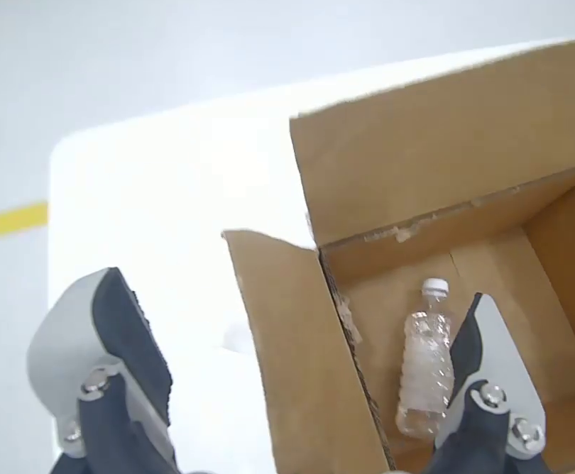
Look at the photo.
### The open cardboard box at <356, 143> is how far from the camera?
25.1 centimeters.

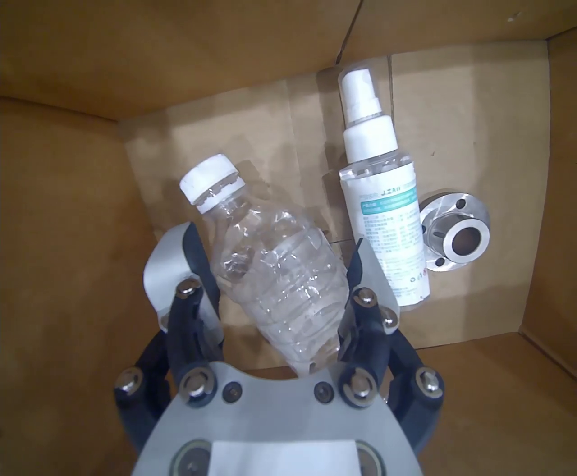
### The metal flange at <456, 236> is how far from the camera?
13.5 centimeters.

